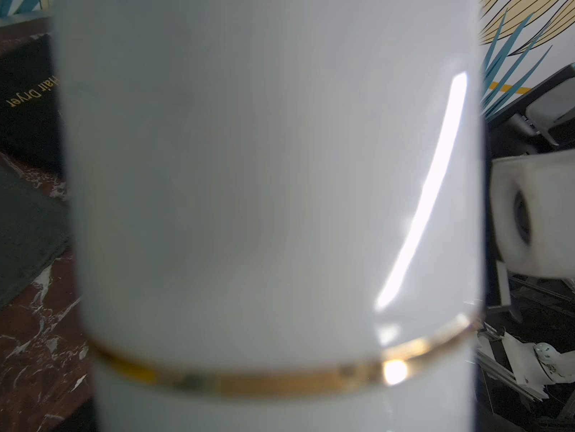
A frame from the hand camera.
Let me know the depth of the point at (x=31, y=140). Approximately 12.8 inches
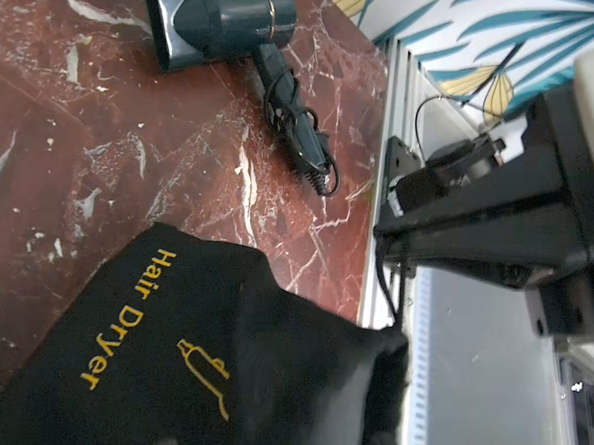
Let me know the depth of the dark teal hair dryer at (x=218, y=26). Approximately 13.6 inches
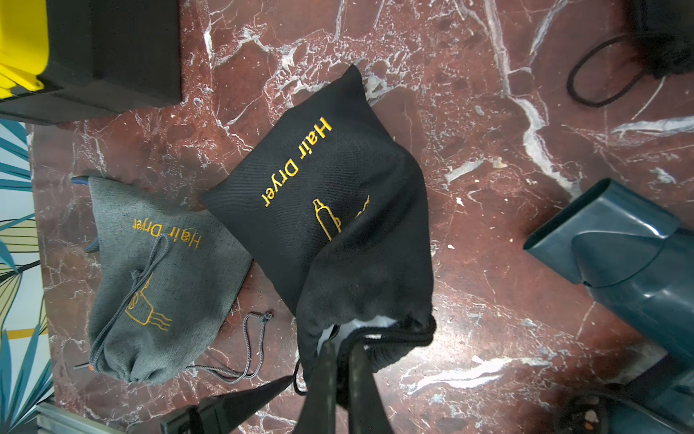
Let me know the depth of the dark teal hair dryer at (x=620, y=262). Approximately 5.9 inches
